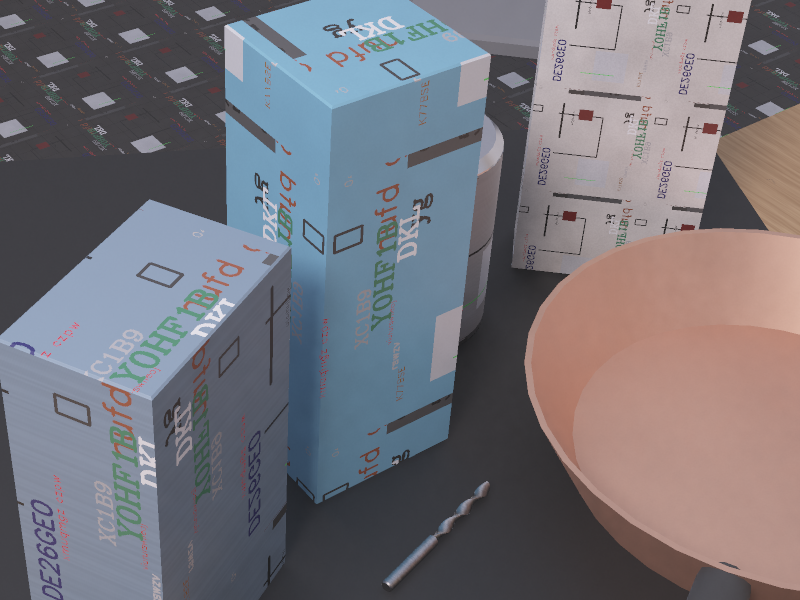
**So how far away from us is the box seen at <359, 217> in this picture? Answer in centimeters. Tell me briefly.**
Maybe 56.6 cm.

**What's the camera's distance to point <77, 128>? Answer in centimeters. Tell me briefly.**
Roughly 256.9 cm from the viewpoint.

**is the camera less than 100 cm away from point <589, 20>**
Yes

**Guess how far point <611, 133> is from the lens. Answer in centimeters. Tell me briefly.**
Somewhere near 73.6 cm.

**Estimate the camera's range to point <645, 552>. Answer in centimeters. Tell me briefly.**
61.7 cm from the camera.

